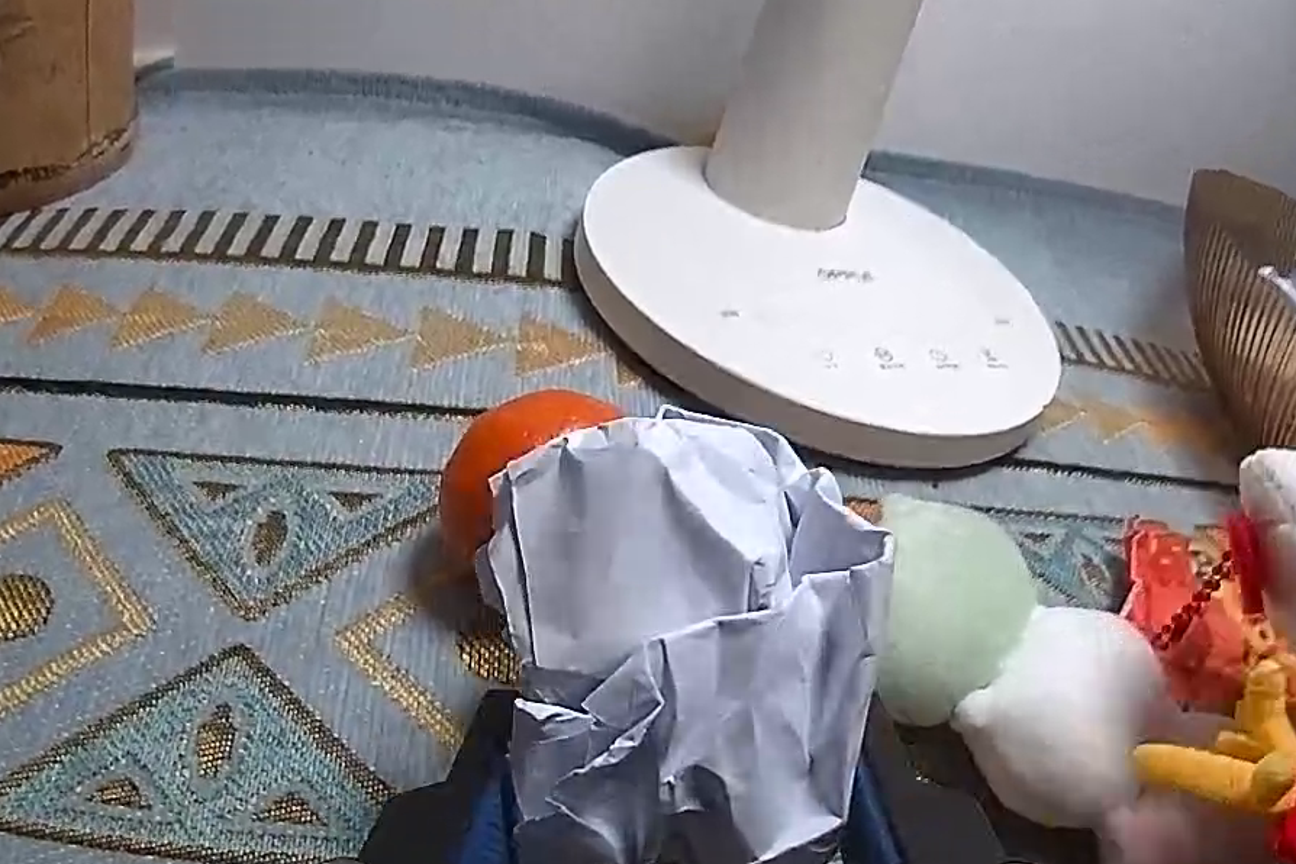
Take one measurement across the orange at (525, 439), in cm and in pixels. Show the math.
Actual size ≈ 3.3 cm
Endpoints: (441, 521), (575, 391)
Size in pixels = √((575 - 441)² + (521 - 391)²) = 187 px
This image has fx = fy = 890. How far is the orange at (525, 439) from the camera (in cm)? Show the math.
Depth = focal length × actual size / size in pixels = 890 × 3.3 / 187 = 15.7 cm
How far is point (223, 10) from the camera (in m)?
0.269
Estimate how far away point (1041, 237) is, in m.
0.368
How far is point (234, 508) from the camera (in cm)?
16.7
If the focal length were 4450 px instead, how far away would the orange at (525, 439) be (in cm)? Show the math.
Depth = focal length × actual size / size in pixels = 4450 × 3.3 / 187 = 78.5 cm
